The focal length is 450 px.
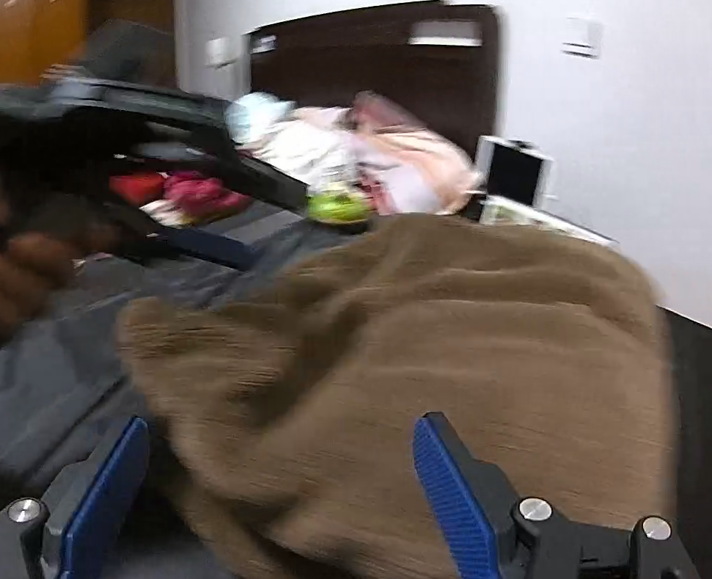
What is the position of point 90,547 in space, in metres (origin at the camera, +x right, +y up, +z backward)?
(-0.046, -0.047, -0.061)

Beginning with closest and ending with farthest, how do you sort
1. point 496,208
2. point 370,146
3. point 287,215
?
point 287,215, point 496,208, point 370,146

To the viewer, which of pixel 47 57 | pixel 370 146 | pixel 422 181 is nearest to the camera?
pixel 422 181

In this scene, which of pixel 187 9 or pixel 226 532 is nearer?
pixel 226 532

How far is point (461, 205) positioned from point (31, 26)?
3120 millimetres

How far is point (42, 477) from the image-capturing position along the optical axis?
0.159 metres

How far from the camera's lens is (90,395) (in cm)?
21.9

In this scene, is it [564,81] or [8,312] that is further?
[564,81]

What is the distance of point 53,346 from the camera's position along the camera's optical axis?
25.9cm

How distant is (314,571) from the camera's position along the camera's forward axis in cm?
13.7

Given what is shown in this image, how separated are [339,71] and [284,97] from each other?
48.6cm

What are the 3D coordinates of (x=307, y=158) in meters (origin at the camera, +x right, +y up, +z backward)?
(-0.145, 0.413, -1.385)

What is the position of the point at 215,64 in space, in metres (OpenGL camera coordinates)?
(-0.773, 1.331, -2.324)

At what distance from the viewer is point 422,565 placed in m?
0.122

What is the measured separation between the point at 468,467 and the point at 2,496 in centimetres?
19.9

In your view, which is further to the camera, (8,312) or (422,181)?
(422,181)

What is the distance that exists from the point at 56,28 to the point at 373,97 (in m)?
2.536

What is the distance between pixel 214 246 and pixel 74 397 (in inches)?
4.86

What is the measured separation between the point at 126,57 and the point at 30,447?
19.9 centimetres

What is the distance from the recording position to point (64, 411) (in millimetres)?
205

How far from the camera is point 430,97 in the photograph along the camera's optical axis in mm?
1307

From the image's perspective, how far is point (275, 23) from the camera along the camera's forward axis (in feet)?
6.592

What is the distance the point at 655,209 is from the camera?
0.855m
